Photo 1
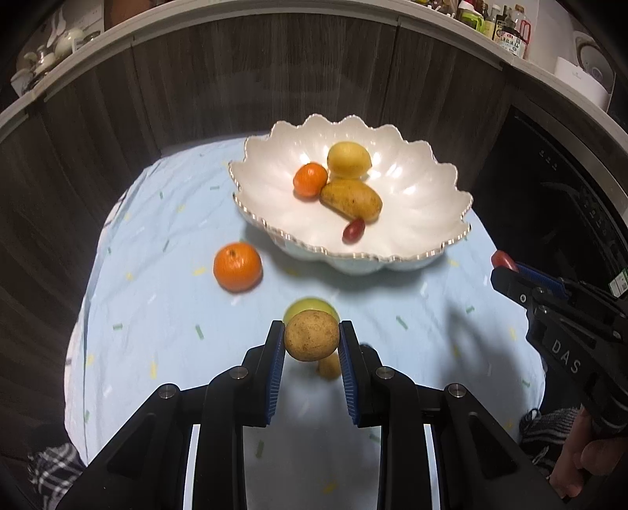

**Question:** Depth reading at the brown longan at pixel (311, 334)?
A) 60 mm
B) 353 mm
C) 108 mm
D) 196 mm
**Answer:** C

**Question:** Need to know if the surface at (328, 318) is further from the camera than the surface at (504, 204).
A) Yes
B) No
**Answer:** B

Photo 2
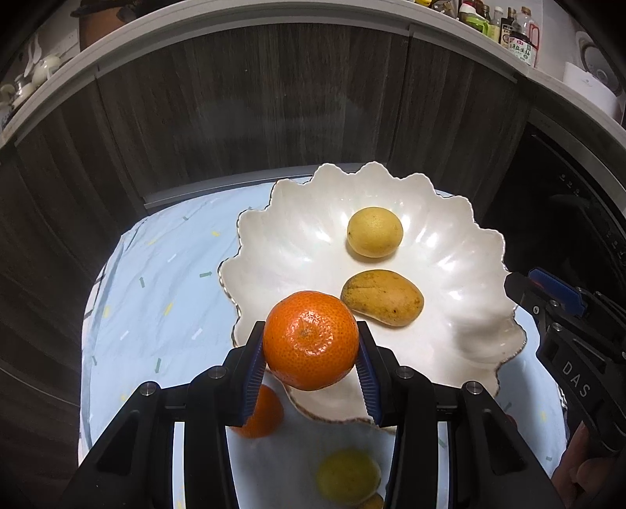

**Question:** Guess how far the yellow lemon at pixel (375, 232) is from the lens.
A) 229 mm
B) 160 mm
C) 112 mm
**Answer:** A

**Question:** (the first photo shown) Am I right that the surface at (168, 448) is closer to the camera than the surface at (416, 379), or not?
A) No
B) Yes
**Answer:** B

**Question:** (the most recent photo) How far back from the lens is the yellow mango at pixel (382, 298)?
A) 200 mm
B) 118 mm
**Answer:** A

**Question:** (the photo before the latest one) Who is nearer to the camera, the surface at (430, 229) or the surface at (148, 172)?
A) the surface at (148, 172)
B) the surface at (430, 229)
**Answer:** B

